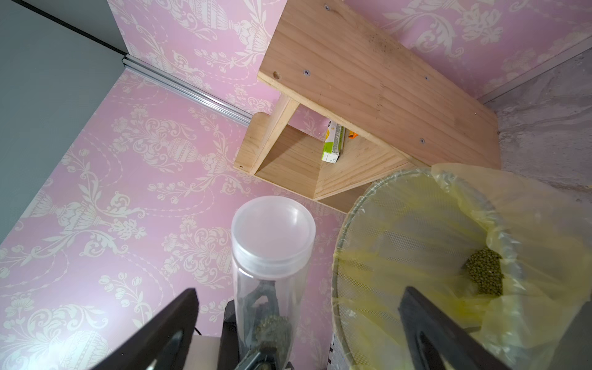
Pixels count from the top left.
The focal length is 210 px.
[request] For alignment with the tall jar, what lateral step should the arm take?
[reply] Left by 1.7 cm.
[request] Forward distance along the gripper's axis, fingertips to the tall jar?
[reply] ~3.0 cm.
